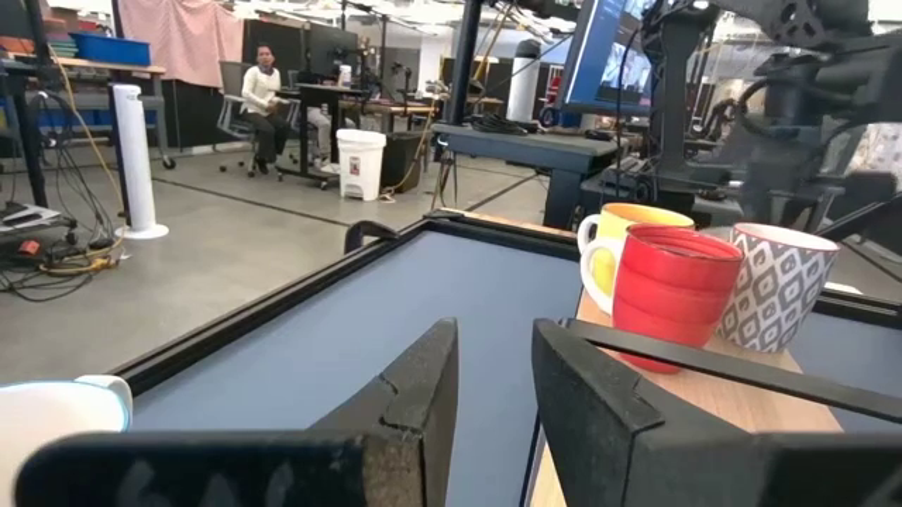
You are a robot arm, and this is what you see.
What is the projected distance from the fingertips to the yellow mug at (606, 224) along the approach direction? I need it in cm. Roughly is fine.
In the gripper's forward direction, the gap from the tips to the yellow mug at (606, 224) measures 33 centimetres.
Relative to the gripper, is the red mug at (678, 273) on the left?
No.
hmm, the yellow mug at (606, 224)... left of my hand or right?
To line up with the yellow mug at (606, 224), the gripper must shift right.
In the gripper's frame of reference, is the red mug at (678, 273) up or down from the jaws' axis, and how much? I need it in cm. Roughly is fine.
The gripper's vertical error to the red mug at (678, 273), expressed in its own frame, is 7 centimetres down.
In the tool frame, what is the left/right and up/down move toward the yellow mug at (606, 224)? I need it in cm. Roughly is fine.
In the gripper's frame, pointing the fingers straight at the yellow mug at (606, 224) calls for a shift of 14 centimetres to the right and 7 centimetres down.
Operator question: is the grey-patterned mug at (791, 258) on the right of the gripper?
Yes.
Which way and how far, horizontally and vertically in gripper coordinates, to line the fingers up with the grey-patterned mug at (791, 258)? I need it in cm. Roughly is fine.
The sideways and vertical offset from the gripper's axis to the grey-patterned mug at (791, 258) is 27 centimetres to the right and 8 centimetres down.
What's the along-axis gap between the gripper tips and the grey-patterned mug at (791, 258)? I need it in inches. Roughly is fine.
Along the gripper's pointing direction, the grey-patterned mug at (791, 258) lies ahead of the fingertips by 10 inches.
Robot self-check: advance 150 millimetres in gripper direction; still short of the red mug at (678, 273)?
Yes.
